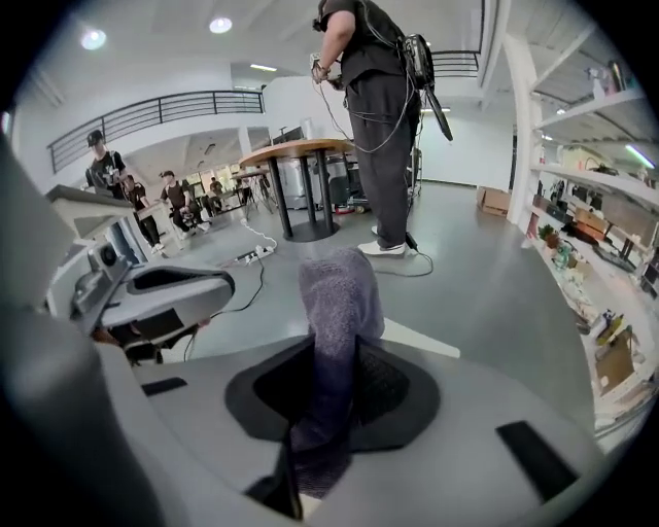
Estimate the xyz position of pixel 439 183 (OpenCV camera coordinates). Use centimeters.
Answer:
(319.6, -220.2, 378.7)

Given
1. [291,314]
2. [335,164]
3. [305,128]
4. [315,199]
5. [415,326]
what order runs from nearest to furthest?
[415,326]
[291,314]
[335,164]
[315,199]
[305,128]

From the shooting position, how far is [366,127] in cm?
60.8

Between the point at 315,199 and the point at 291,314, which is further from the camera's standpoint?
the point at 315,199

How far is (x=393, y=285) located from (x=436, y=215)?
4.421 feet

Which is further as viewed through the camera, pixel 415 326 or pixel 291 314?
pixel 291 314

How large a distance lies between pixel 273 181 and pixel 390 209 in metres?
0.98

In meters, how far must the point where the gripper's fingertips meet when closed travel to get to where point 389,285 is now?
0.73

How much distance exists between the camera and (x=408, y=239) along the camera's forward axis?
95.6cm

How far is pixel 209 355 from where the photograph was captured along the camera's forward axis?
0.49 m

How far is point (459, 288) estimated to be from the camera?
65.9 centimetres

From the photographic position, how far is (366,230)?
1.40 m

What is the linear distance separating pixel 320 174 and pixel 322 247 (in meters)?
0.60

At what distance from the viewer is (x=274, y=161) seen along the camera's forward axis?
110.4 centimetres

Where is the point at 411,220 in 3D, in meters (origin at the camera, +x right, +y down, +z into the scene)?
(0.829, -0.387, 1.474)

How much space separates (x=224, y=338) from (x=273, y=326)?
0.23m

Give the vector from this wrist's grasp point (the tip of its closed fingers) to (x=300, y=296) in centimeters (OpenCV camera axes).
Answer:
(-14.7, 14.2, 65.9)

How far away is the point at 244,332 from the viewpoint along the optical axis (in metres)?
0.59

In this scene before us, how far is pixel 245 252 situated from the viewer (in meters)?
1.32

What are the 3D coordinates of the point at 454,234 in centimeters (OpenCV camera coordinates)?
(107.7, -21.0, 113.7)

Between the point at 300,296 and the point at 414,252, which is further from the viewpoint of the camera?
the point at 414,252

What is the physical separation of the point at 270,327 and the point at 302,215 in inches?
68.59

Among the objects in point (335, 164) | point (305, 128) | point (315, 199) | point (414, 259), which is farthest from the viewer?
point (305, 128)

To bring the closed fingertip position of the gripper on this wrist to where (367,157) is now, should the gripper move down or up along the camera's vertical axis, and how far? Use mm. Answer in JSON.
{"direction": "up", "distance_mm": 560}

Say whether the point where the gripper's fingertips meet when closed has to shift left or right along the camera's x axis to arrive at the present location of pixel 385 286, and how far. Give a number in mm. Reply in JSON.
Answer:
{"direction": "right", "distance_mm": 288}

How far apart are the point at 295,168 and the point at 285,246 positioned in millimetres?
1428

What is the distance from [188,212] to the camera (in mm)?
2150
